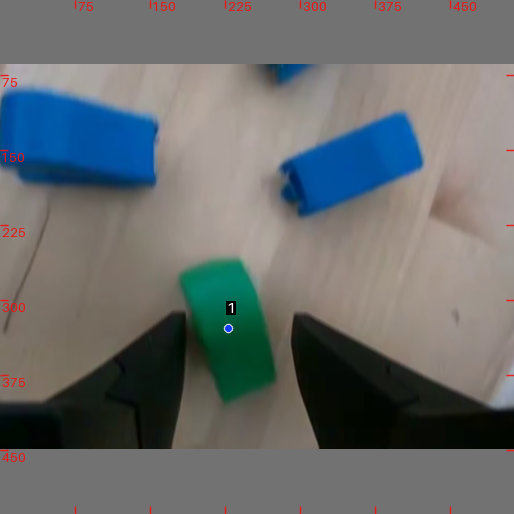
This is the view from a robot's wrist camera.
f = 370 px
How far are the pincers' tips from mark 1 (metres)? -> 0.015 m
